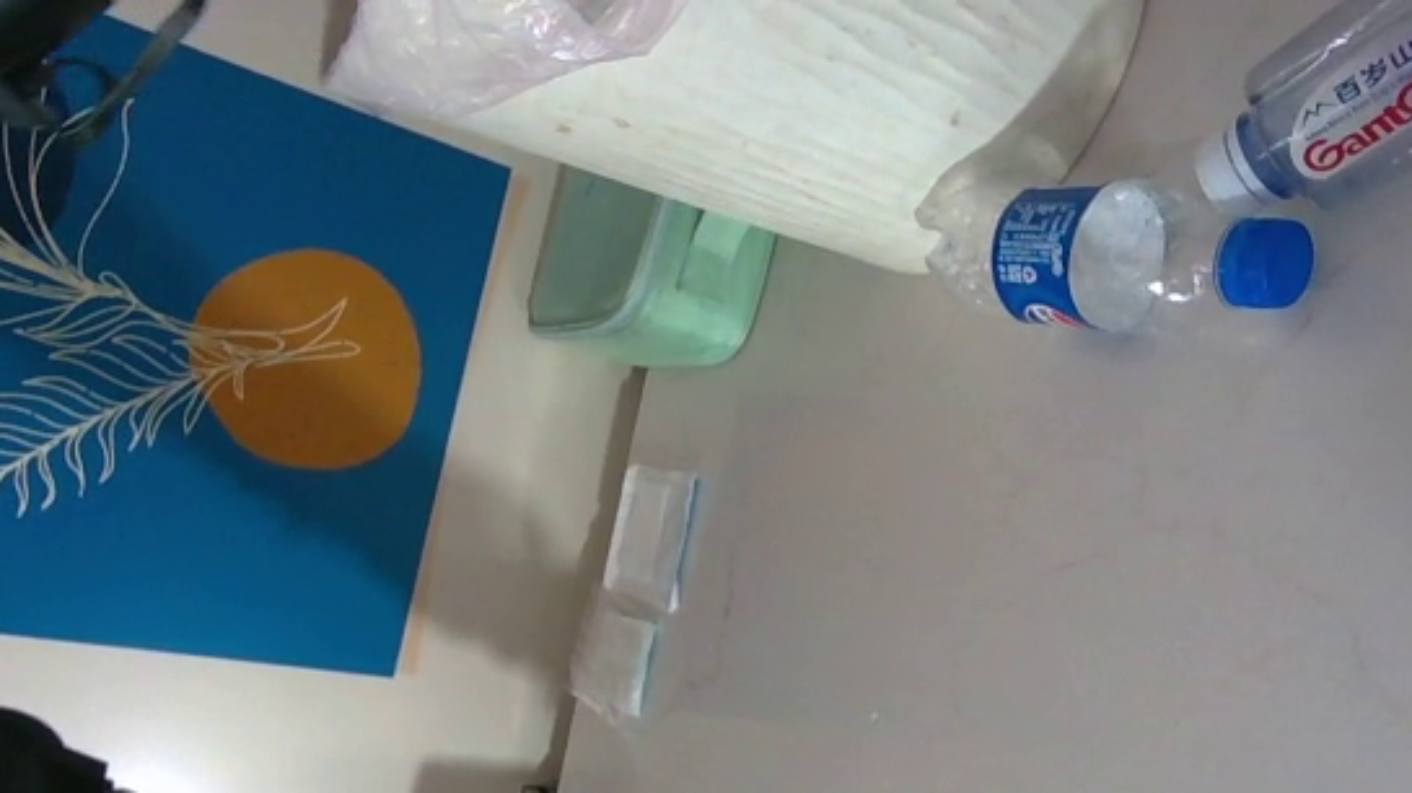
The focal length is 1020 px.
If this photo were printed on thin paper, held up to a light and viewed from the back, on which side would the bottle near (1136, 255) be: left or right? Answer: left
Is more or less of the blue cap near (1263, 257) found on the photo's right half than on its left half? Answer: more
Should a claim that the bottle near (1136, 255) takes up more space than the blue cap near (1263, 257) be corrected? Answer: no
